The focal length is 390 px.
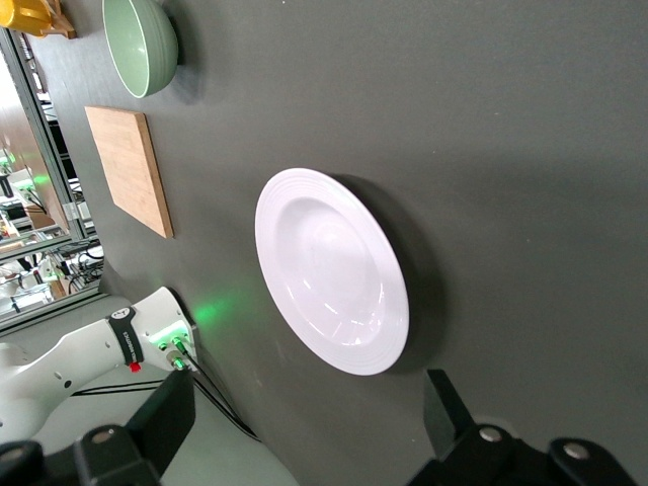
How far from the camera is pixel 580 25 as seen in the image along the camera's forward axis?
0.202 meters

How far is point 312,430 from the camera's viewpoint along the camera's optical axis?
1.990 feet

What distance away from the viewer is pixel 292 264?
17.87 inches

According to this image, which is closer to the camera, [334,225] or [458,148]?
[458,148]

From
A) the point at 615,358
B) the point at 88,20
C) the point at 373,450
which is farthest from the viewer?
the point at 88,20

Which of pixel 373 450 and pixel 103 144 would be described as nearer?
pixel 373 450

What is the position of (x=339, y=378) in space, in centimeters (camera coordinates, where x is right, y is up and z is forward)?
(1.5, -16.9, 49.3)

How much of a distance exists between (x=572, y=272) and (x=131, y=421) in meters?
0.252

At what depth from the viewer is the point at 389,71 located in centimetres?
29.5

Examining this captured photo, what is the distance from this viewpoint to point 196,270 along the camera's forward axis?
2.460ft

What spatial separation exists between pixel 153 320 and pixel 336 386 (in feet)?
1.747

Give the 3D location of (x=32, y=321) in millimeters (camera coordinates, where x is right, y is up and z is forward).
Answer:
(-978, -256, 1289)

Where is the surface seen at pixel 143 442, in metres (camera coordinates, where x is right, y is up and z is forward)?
(-0.054, -0.059, 0.115)

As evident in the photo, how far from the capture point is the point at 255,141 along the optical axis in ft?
1.501

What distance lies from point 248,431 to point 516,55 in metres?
0.849

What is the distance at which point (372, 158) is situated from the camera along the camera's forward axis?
1.103 feet

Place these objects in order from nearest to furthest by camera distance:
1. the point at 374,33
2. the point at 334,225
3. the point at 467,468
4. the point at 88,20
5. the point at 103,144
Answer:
the point at 467,468 < the point at 374,33 < the point at 334,225 < the point at 88,20 < the point at 103,144

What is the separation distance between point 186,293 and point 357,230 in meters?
0.614

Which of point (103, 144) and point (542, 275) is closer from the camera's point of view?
point (542, 275)

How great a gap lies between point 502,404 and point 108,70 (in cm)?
83.9

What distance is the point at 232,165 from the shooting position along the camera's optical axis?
514 millimetres

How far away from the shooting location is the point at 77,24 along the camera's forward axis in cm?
78.3
